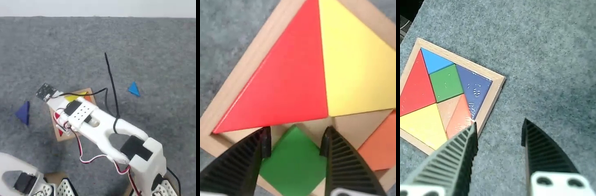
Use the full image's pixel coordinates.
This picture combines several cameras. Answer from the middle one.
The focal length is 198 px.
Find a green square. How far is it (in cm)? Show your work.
Location: (293, 171)
Endpoints: (275, 188), (315, 144)
Size in pixels = √((315 − 275)² + (188 − 144)²) = 59 px
Actual size ≈ 3.7 cm
Depth = focal length × actual size ÷ size in pixels = 198 × 3.7 ÷ 59 = 12.4 cm
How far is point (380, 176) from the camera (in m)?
0.127
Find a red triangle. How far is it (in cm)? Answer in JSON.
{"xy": [285, 79], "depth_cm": 11.1}
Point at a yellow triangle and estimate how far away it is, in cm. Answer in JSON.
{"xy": [364, 66], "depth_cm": 11.0}
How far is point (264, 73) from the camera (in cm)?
11.0
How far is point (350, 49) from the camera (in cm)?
10.8
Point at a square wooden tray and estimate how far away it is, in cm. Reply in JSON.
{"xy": [259, 52], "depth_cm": 10.9}
